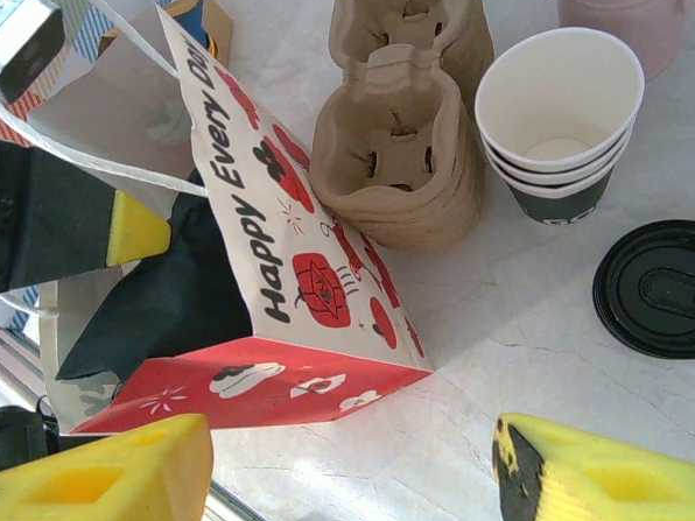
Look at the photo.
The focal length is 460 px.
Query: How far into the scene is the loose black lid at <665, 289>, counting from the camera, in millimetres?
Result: 310 mm
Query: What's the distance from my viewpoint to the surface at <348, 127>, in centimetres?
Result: 34.4 cm
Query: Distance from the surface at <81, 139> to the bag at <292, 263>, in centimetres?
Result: 19.3 cm
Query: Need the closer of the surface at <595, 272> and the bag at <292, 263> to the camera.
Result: the bag at <292, 263>
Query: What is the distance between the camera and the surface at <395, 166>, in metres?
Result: 0.350 m
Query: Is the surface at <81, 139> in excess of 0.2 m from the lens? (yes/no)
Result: yes
